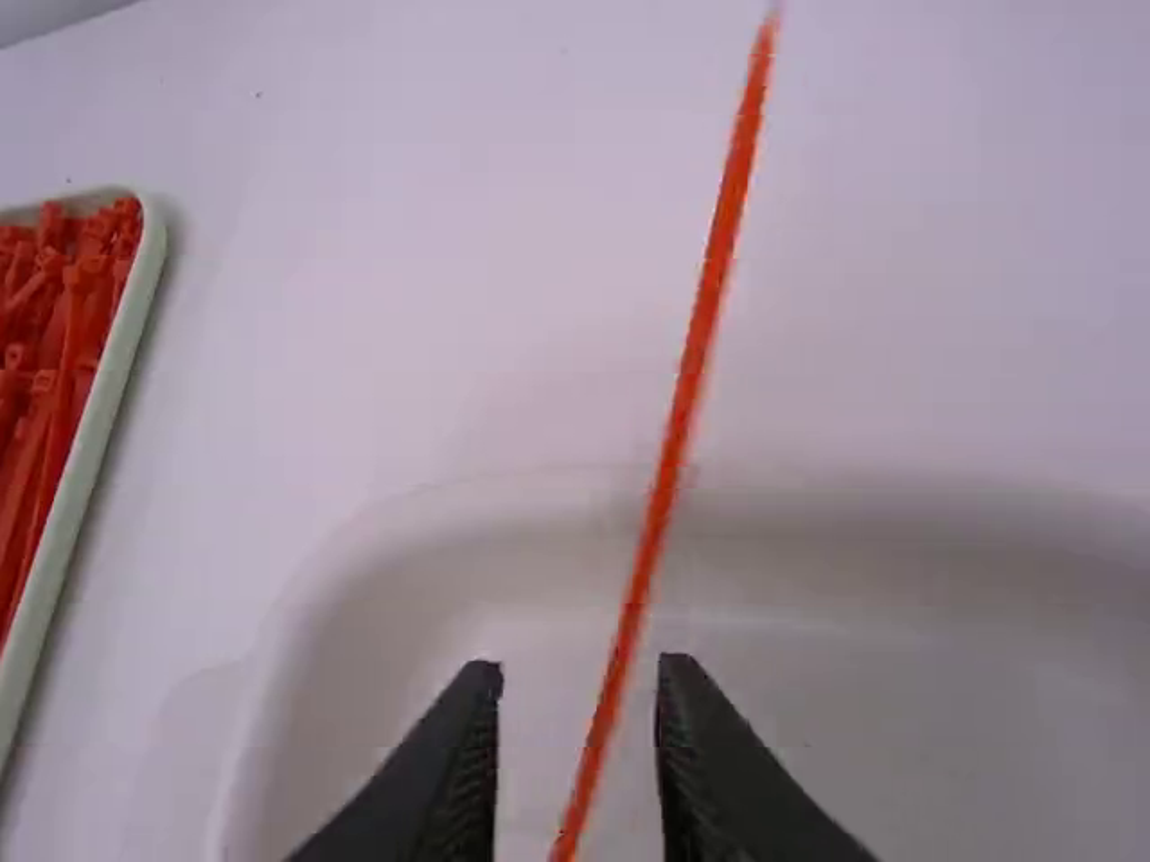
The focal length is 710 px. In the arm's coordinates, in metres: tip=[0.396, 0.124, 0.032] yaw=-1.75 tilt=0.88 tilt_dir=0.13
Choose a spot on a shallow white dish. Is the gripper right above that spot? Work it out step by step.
Shallow white dish: at (931, 647)
Where the gripper would land: (693, 703)
Offset right in the image: about 0.049 m
Offset up in the image: about 0.010 m
Image right, in the arm's axes = (cos(yaw), sin(yaw)) = (cos(-1.75), sin(-1.75)) = (-0.178, -0.984)
Image up, in the arm's axes = (-sin(yaw), cos(yaw)) = (0.984, -0.178)
Move = offset right * image right + offset up * image up = 0.049 * (-0.178, -0.984) + 0.010 * (0.984, -0.178) = (0.001, -0.050) m
Target = tip + move = (0.396, 0.124) + (0.001, -0.050) = (0.397, 0.074) m
Length of the move = sqrt(0.001^2 + (-0.050)^2) = 0.050 m
Lined up (within 0.02 m)? 0.050 >= 0.02, so no
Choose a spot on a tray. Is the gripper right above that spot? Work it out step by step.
Tray: at (61, 528)
Where the gripper would land: (693, 703)
Offset right in the image: about -0.202 m
Offset up in the image: about 0.056 m
Image right, in the arm's axes = (cos(yaw), sin(yaw)) = (cos(-1.75), sin(-1.75)) = (-0.178, -0.984)
Image up, in the arm's axes = (-sin(yaw), cos(yaw)) = (0.984, -0.178)
Move = offset right * image right + offset up * image up = -0.202 * (-0.178, -0.984) + 0.056 * (0.984, -0.178) = (0.091, 0.189) m
Target = tip + move = (0.396, 0.124) + (0.091, 0.189) = (0.487, 0.313) m
Length of the move = sqrt(0.091^2 + 0.189^2) = 0.210 m
Lined up (within 0.02 m)? 0.210 >= 0.02, so no
